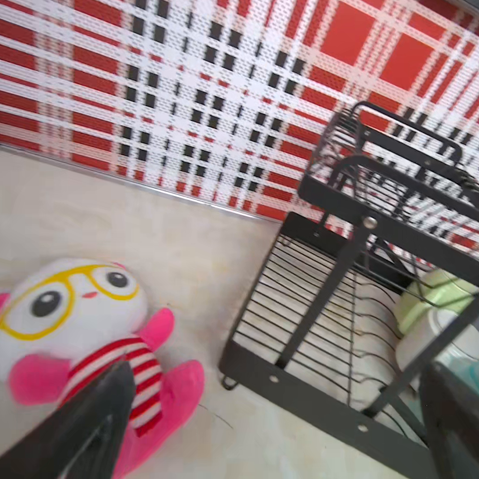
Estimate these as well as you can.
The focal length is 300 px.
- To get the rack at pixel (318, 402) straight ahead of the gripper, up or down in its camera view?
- Down, in its own frame.
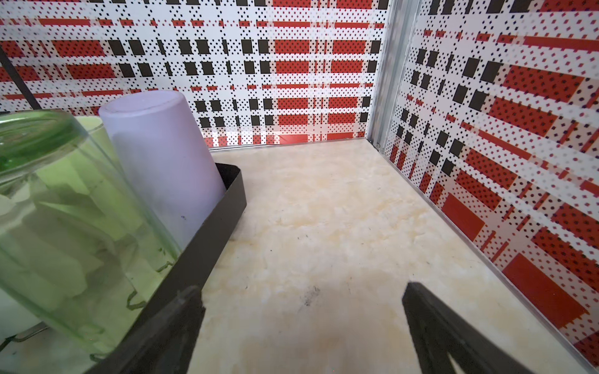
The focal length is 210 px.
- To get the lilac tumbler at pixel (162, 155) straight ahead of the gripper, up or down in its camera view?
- Up, in its own frame.
